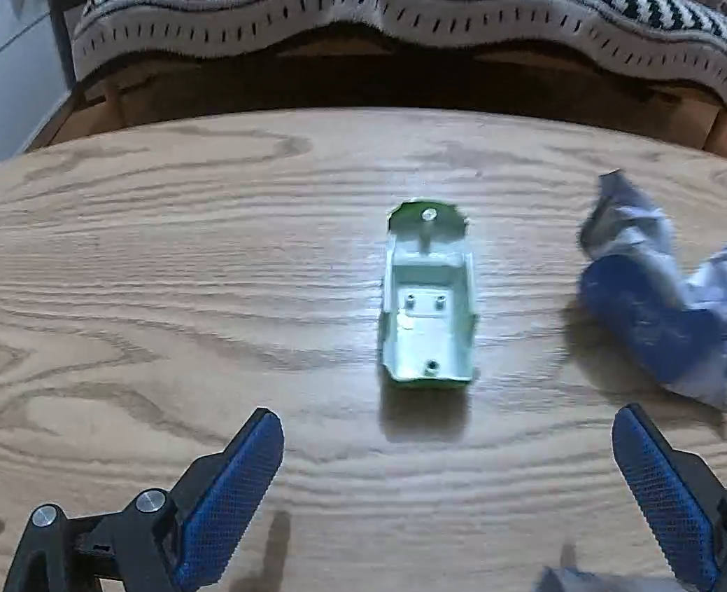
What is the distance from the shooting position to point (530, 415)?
14.9 cm

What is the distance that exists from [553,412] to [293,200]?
161 millimetres

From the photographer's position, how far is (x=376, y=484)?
0.137 metres

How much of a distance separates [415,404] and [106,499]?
0.424ft

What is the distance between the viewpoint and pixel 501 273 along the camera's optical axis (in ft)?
0.622

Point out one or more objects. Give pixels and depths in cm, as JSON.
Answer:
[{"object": "oval wooden table", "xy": [92, 272], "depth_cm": 19.7}, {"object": "flattened pale green carton", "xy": [428, 304], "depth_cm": 15.8}]

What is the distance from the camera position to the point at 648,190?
0.751 ft

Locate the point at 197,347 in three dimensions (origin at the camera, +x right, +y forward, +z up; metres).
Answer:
(-0.070, 0.171, -0.021)

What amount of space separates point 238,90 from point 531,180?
772 millimetres

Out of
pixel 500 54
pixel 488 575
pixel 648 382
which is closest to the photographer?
pixel 488 575

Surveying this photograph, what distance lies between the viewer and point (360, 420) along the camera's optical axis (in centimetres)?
15.2

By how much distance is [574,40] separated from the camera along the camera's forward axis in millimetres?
652

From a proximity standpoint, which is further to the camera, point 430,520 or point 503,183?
point 503,183

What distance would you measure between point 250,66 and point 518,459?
0.854 metres

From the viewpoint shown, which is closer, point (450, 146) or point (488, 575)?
point (488, 575)

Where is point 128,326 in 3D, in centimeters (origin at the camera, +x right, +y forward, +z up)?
(-10.9, 17.7, -1.4)

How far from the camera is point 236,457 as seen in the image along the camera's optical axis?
9.4cm

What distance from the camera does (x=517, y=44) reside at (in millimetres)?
678
